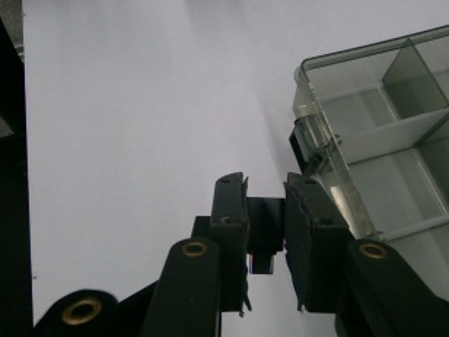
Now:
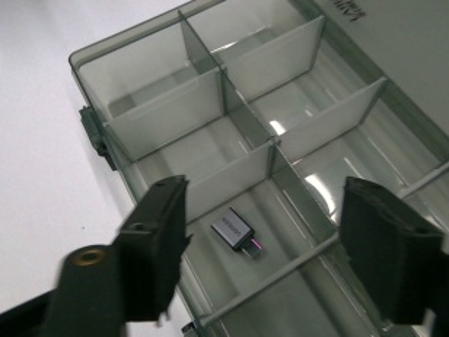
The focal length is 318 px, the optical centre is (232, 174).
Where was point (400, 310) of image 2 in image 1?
on the gripper
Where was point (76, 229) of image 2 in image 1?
hidden
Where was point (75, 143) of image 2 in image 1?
[260, 138]
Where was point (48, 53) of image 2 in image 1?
[238, 43]
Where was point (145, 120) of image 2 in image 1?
[363, 141]
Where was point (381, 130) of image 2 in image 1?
out of view
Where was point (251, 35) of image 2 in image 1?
[443, 71]
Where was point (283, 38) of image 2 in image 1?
out of view
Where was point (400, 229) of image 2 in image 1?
on the gripper
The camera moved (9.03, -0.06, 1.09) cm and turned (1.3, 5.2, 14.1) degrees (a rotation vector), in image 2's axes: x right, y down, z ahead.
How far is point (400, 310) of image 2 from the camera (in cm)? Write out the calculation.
Match in image 1: it moves with the camera, so can't triangulate
Depth ~ 7.2 cm
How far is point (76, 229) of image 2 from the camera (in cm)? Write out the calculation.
Match in image 1: hidden, so can't triangulate
Depth ~ 17.2 cm
